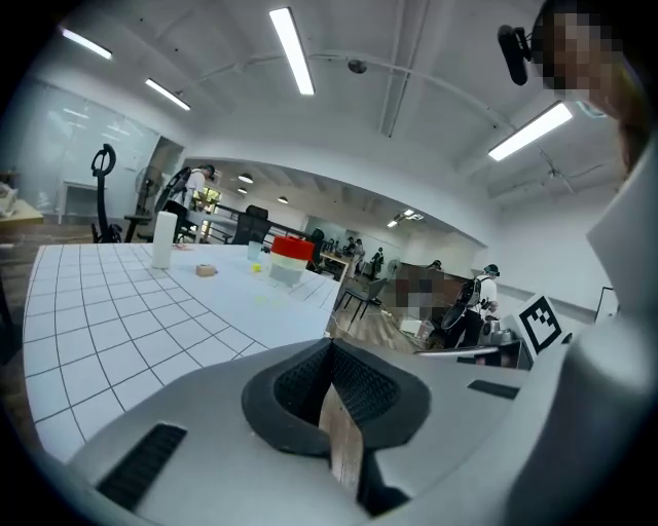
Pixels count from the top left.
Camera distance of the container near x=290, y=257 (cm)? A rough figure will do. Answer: ~64 centimetres
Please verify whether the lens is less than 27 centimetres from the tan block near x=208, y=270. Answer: no
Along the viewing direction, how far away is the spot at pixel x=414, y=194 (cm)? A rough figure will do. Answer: ~246 centimetres
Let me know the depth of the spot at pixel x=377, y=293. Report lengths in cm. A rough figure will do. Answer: ~237 centimetres
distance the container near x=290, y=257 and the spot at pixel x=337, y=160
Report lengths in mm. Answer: ~2732 millimetres
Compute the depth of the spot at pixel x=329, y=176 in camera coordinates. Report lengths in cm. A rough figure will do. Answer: ~267 centimetres
